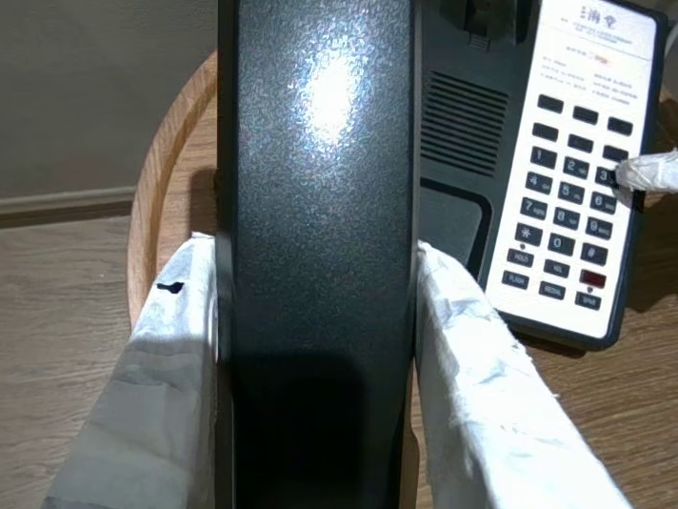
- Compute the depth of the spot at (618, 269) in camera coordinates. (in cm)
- 36.3 cm
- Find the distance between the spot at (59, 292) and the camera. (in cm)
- 90.2 cm
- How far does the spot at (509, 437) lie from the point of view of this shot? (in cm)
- 6.7 cm
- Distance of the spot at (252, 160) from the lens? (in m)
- 0.092 m
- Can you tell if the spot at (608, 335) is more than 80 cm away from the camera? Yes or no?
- No
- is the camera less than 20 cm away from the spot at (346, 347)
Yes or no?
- Yes
